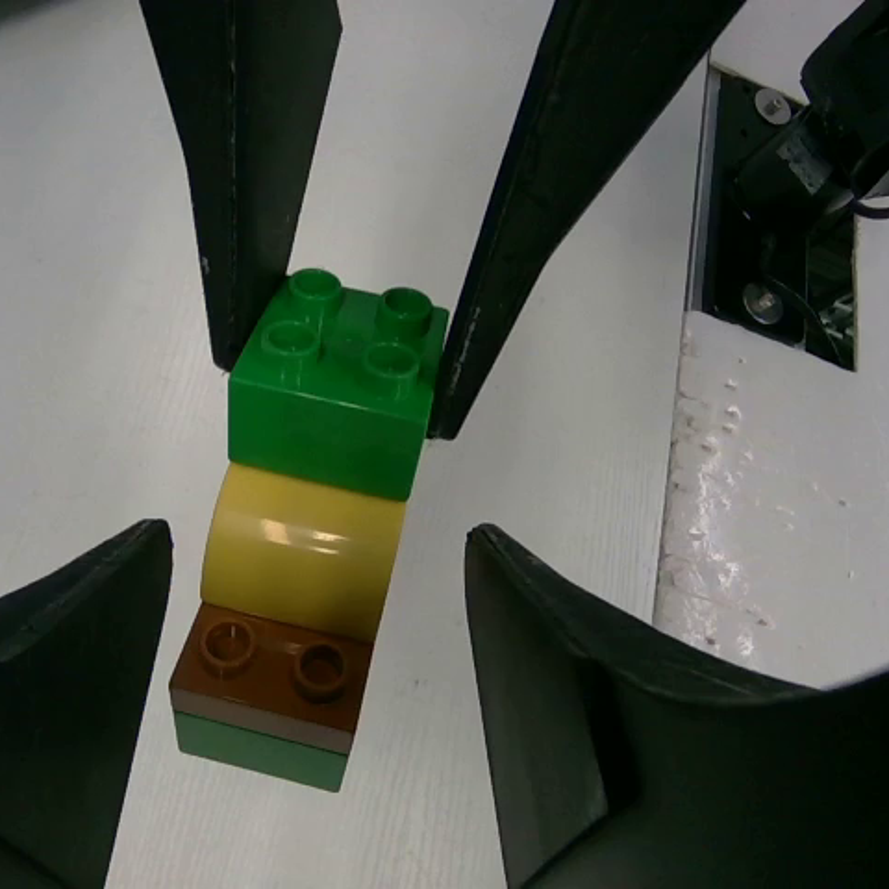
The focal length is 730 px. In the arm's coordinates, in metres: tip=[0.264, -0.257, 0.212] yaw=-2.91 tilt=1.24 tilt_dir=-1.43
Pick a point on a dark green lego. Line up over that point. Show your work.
Dark green lego: pixel (336, 369)
Going straight down, the gripper lands at: (312, 538)
Offset right in the picture ~ -0.007 m (measured parallel to the ground, though from here the point appears right of the landing spot)
Offset up in the picture ~ 0.016 m
Picture right, in the arm's axes = (cos(yaw), sin(yaw)) = (cos(-2.91), sin(-2.91)) = (-0.973, -0.230)
Picture up, in the arm's axes = (-sin(yaw), cos(yaw)) = (0.230, -0.973)
Move = offset right * picture right + offset up * picture up = -0.007 * (-0.973, -0.230) + 0.016 * (0.230, -0.973) = (0.010, -0.014) m
New position = tip + move = (0.264, -0.257) + (0.010, -0.014) = (0.274, -0.271) m
Length of the move = sqrt(0.010**2 + (-0.014)**2) = 0.017 m
Lined up before moving (within 0.02 m)? 0.017 < 0.02, so yes
